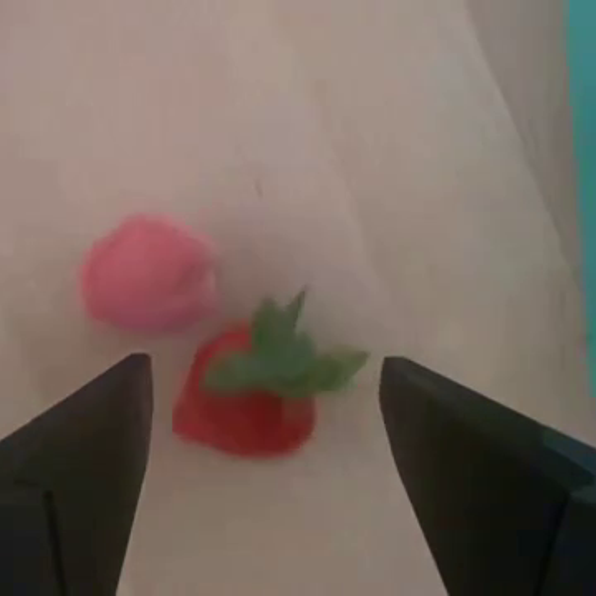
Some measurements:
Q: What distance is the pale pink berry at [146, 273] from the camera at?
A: 0.117 metres
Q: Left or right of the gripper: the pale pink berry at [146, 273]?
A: left
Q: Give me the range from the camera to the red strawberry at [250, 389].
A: 0.126 metres
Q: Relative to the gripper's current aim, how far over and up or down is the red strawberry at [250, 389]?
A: 0.004 metres to the left; 0.009 metres down
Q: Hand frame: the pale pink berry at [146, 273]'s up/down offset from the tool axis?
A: 0.019 metres up
